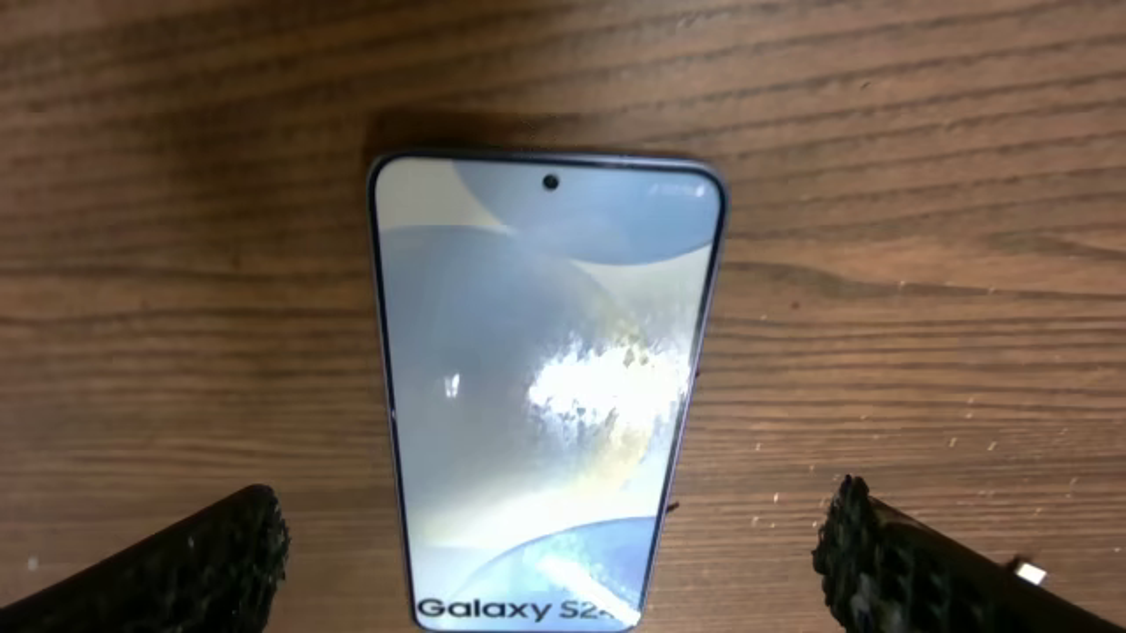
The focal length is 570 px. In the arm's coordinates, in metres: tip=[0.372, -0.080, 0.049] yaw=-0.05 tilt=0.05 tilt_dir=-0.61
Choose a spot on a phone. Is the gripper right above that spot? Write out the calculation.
Phone: at (546, 252)
Spot straight below the gripper: (551, 360)
Error right in the image: about -0.001 m
Error up in the image: about 0.028 m
Image right, in the arm's axes = (cos(yaw), sin(yaw)) = (cos(-0.05), sin(-0.05)) = (0.999, -0.050)
Image up, in the arm's axes = (-sin(yaw), cos(yaw)) = (0.050, 0.999)
Move = error right * image right + error up * image up = -0.001 * (0.999, -0.050) + 0.028 * (0.050, 0.999) = (0.000, 0.028) m
New position = tip + move = (0.372, -0.080) + (0.000, 0.028) = (0.372, -0.052) m
Distance to move = sqrt(0.000^2 + 0.028^2) = 0.028 m
Lined up (within 0.02 m)? 0.028 >= 0.02, so no
